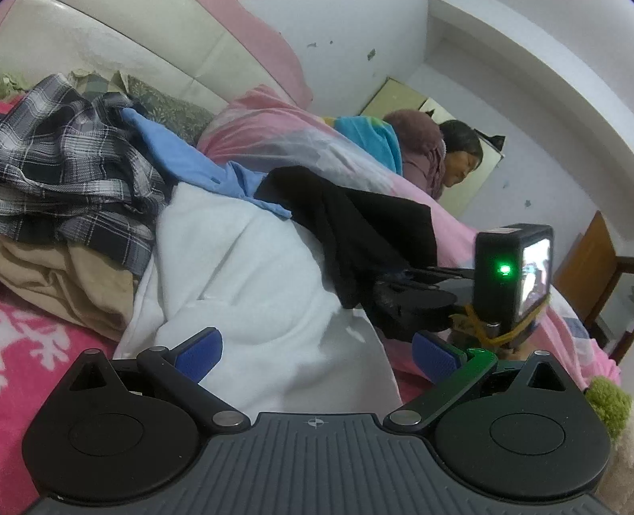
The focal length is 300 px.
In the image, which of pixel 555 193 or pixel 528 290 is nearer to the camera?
pixel 528 290

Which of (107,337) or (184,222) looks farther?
(184,222)

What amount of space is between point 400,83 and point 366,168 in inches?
79.54

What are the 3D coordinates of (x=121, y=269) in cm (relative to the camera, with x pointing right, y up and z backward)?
(-14.1, -0.8, -18.4)

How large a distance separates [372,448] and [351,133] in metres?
0.630

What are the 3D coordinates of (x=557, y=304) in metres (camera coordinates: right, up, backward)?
(0.453, -0.087, -0.428)

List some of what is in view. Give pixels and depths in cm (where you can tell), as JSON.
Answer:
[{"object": "quilt", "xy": [284, 138], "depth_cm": 47.1}, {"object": "pink bedspread", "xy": [20, 350]}, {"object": "person", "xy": [436, 158], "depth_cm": 81.1}, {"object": "plaid shirt", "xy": [68, 158]}, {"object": "black garment", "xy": [356, 222], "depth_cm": 36.8}, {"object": "blue garment", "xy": [184, 154], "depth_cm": 29.6}]

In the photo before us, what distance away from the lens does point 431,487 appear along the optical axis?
0.132 ft

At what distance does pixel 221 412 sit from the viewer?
0.212ft

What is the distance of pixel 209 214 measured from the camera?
0.261m

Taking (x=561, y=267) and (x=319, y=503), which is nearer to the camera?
(x=319, y=503)

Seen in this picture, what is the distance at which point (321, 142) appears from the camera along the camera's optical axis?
0.463 metres

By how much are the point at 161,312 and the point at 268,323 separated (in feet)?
0.265

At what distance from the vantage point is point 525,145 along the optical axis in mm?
2064

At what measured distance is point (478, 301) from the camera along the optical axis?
194mm

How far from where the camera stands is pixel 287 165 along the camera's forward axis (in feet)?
1.448

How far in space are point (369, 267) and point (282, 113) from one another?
0.387 m

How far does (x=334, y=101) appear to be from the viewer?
166.6cm
